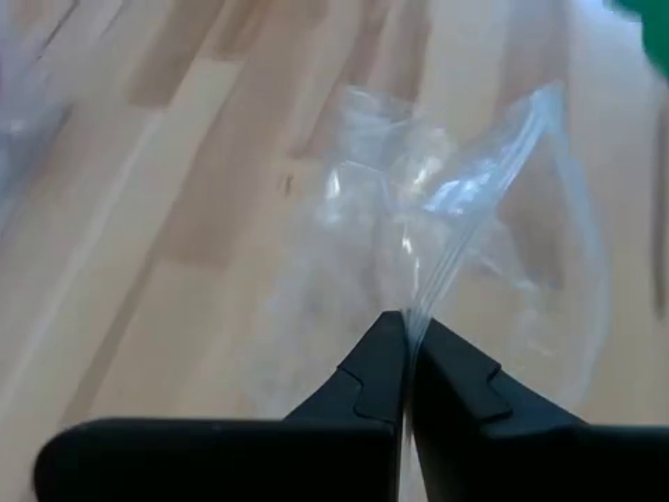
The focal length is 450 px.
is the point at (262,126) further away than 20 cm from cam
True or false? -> true
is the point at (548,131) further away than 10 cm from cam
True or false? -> true
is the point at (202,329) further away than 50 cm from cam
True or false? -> false
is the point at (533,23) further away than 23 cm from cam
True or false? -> true
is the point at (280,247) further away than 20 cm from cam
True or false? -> true
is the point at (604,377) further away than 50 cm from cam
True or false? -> false
